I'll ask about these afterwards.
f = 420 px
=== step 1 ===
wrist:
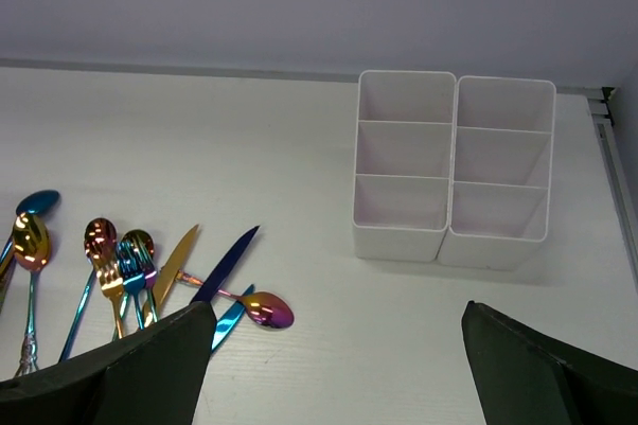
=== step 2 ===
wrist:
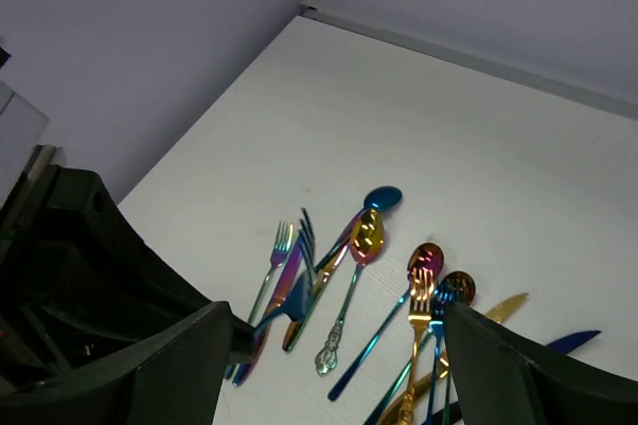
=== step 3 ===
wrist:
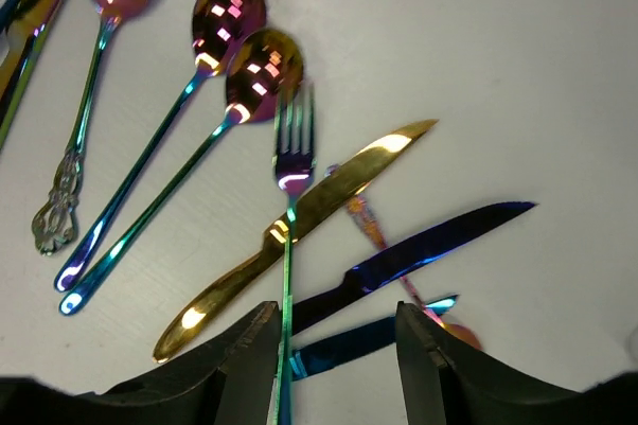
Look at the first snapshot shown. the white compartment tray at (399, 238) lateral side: Right.
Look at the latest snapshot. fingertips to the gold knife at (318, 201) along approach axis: 10 cm.
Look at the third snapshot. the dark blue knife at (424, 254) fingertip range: 11 cm.
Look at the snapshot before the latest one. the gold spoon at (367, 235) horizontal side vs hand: Right.
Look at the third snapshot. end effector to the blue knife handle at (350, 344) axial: 4 cm.
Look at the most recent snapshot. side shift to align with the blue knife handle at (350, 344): Right by 1 cm.
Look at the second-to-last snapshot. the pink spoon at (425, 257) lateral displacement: Right by 10 cm.
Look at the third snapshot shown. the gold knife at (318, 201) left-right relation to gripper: Left.
